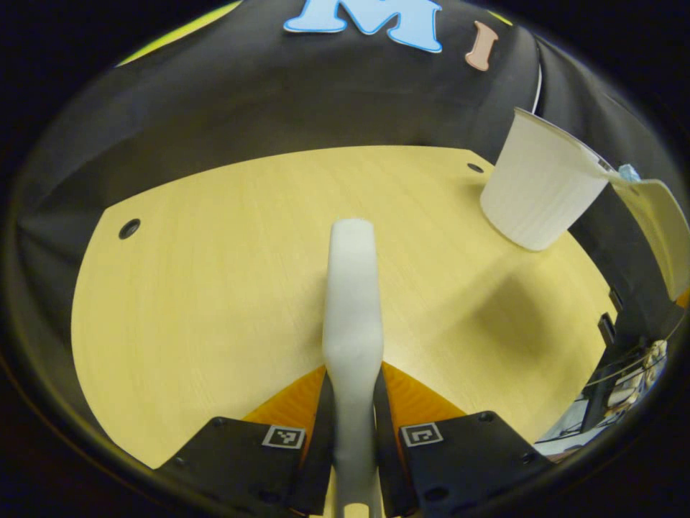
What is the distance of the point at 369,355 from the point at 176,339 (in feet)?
0.799

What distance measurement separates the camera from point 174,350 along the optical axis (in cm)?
20.0

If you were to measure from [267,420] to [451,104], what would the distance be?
822 mm

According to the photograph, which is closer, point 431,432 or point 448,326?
point 431,432

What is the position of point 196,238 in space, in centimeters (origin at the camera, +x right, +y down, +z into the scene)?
(-23.7, -3.8, 31.1)

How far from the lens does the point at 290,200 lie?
385 millimetres

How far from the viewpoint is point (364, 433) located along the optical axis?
0.300 ft

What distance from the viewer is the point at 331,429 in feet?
0.256

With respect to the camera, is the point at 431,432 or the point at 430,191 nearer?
the point at 431,432

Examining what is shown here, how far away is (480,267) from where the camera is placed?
1.084ft

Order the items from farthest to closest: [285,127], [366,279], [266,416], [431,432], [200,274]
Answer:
1. [285,127]
2. [200,274]
3. [366,279]
4. [266,416]
5. [431,432]

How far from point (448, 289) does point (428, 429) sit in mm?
263

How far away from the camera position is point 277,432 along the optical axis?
64 millimetres

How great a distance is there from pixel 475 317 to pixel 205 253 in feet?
1.313

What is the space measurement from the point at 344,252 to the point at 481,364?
0.243 metres

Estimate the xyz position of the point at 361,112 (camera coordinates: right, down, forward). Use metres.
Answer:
(0.039, -0.411, 0.460)

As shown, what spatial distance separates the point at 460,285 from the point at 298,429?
30.4 cm

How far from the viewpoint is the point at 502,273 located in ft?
1.077

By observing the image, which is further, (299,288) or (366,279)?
(299,288)

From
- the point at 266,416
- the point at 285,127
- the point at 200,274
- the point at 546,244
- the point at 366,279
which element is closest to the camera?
the point at 266,416

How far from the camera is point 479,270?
0.326 m

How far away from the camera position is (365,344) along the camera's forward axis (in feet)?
0.401

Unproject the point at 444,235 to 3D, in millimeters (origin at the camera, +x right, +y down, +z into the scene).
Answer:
(171, -47, 369)
